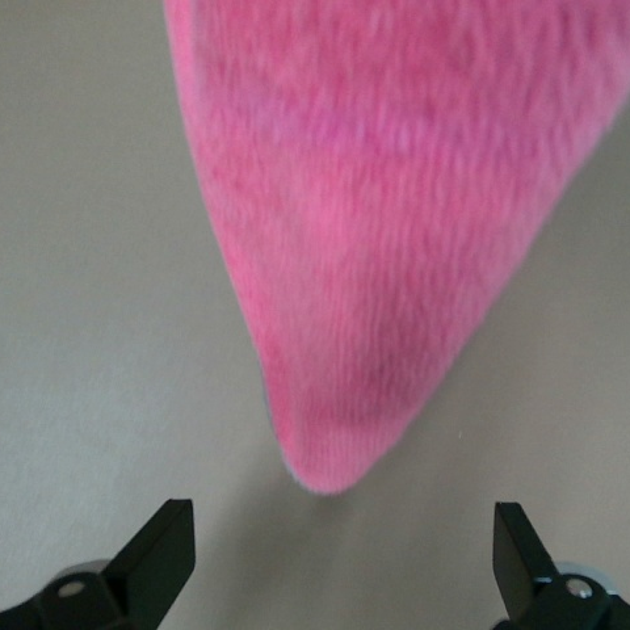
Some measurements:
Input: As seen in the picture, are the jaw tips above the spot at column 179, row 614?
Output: Yes
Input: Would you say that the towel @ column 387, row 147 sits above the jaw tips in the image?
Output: Yes
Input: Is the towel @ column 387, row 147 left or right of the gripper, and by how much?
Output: Right 1.3 cm
